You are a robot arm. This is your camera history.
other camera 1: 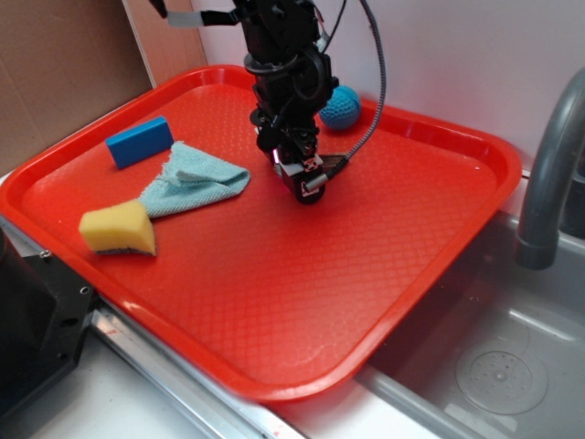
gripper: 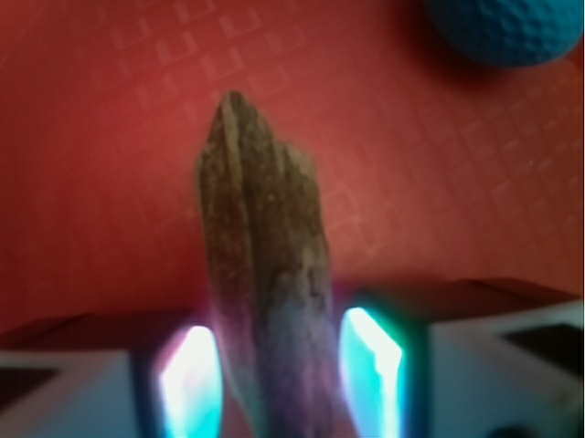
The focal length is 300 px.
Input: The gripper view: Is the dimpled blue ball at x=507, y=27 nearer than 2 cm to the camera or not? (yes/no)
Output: no
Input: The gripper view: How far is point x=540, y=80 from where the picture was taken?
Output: 7.3 cm
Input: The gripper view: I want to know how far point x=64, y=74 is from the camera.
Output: 6.3 cm
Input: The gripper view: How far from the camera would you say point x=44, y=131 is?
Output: 6.3 cm
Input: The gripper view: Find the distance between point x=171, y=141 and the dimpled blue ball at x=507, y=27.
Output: 7.1 cm
